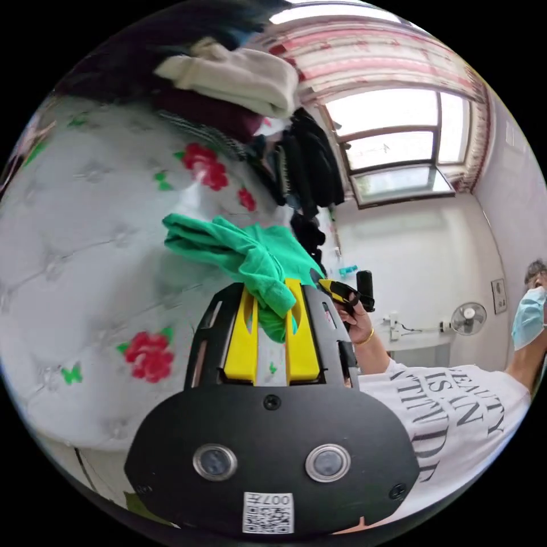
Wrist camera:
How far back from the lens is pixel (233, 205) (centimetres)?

approximately 39.6 centimetres

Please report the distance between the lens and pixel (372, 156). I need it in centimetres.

approximately 149.3 centimetres

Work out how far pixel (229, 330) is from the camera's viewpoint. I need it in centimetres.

approximately 7.8 centimetres

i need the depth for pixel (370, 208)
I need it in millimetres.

approximately 1884 millimetres

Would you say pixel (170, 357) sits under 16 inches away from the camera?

yes

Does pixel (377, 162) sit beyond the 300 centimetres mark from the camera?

no

